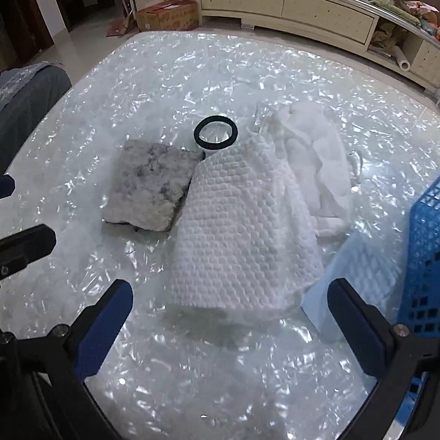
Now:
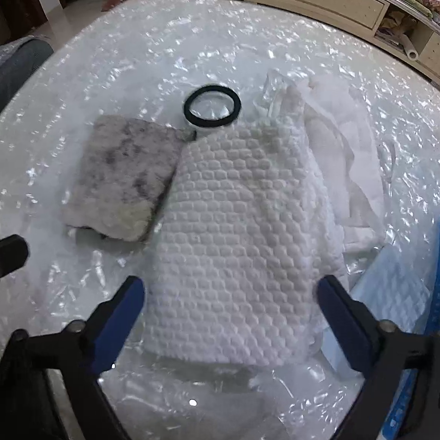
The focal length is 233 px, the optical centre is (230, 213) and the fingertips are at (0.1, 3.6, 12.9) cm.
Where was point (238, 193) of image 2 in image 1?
[231, 191]
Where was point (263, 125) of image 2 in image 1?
[244, 144]
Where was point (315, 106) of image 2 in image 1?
[292, 128]
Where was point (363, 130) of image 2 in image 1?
[333, 143]
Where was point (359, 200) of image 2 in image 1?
[327, 196]
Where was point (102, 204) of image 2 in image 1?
[136, 205]
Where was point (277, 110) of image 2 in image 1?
[264, 133]
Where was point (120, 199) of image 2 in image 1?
[150, 202]
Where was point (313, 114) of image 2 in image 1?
[290, 134]
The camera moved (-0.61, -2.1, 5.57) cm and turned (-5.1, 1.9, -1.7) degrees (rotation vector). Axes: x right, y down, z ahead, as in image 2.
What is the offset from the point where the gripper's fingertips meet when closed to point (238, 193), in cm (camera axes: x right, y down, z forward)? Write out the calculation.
Same point in image 1: (231, 191)
Lens distortion: small
Corrected for the turn = (231, 191) rotated by (5.1, -1.9, 1.7) degrees = (224, 170)
Shift in y = 170 - 193 = -23 px
Pixels from centre = 170 - 213 = -43 px
Depth = (focal length * move down - pixels from centre * move ahead) / shift = (233 * (-2.1) - (-43) * 5.57) / (-23) = (-489.3 - (-239.51)) / (-23) = -249.79 / (-23) = 10.9 cm
Right of the camera = (x - centre x) * depth / focal length = (238 - 230) * 10.9 / 233 = 0.4 cm
Down from the camera = (y - centre y) * depth / focal length = (193 - 213) * 10.9 / 233 = -0.9 cm
From the fingertips = (right, down, depth) - fingertips = (0.4, -0.9, 10.9) - (0.1, 3.6, 12.9) = (0.3, -4.5, -2.0) cm
Is that point where the fingertips would close? no
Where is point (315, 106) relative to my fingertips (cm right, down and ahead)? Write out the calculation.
Same point in image 1: (292, 128)
Lens distortion: too large to triangulate
Estimated depth ~ 14.6 cm
Right of the camera ~ 6.0 cm
Down from the camera ~ -7.7 cm
From the fingertips = (right, down, depth) - fingertips = (6.0, -7.7, 14.6) - (0.1, 3.6, 12.9) = (5.9, -11.3, 1.7) cm
Is that point where the fingertips would close? no
